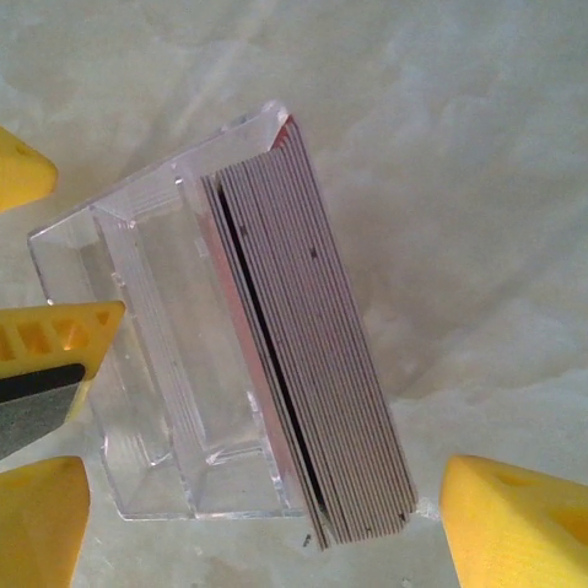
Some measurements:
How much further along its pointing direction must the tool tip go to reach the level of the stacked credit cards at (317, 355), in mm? 16 millimeters from the fingertips.
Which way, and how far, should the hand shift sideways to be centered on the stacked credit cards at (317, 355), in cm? Around 1.1 centimeters right.
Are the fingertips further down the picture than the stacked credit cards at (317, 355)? Yes.
